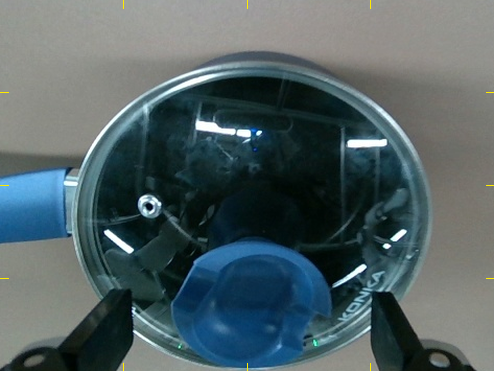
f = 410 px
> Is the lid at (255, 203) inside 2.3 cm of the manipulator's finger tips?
No.
